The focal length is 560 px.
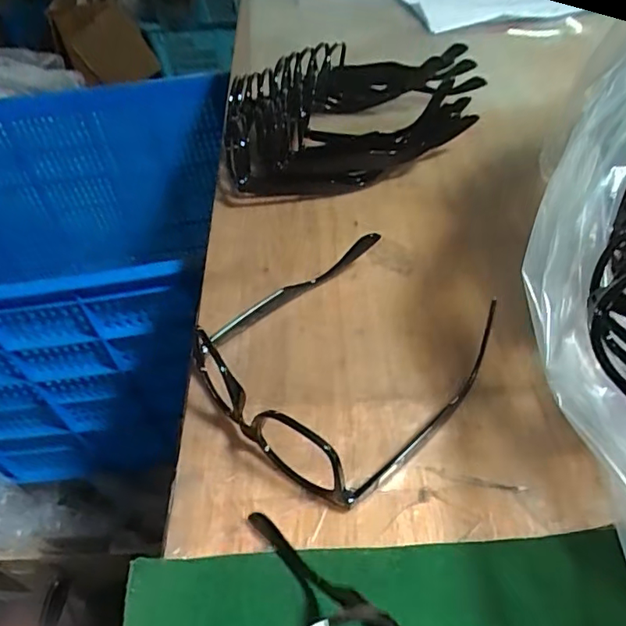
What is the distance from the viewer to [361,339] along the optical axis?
0.374m

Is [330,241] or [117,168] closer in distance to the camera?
[330,241]

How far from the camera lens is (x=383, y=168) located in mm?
490

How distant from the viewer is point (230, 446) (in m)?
0.329

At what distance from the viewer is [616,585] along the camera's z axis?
25.1cm

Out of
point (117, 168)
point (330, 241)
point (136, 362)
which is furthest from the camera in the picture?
point (117, 168)

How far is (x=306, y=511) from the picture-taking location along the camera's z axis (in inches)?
11.58

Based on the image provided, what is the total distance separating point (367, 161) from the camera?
480 millimetres

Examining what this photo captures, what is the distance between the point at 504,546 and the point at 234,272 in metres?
0.263

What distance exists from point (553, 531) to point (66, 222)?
90.8cm

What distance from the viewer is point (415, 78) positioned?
56.0 cm

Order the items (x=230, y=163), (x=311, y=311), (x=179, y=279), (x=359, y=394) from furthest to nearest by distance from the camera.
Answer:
(x=179, y=279) > (x=230, y=163) > (x=311, y=311) > (x=359, y=394)

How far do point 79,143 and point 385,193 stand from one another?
61.1 centimetres

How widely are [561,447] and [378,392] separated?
10.5 centimetres

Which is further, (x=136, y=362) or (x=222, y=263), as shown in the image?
(x=136, y=362)

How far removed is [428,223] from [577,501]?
236mm

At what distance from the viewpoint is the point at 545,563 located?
264mm

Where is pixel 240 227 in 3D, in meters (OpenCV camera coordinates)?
(-0.059, -0.070, 0.461)

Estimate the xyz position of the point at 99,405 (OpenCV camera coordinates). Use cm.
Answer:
(-26.9, 11.7, 71.7)

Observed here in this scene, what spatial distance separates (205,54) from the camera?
1.429 meters

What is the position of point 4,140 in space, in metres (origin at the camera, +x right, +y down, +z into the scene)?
(-0.488, -0.273, 0.900)

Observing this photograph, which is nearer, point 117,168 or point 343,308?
point 343,308

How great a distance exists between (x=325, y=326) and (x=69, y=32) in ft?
6.408
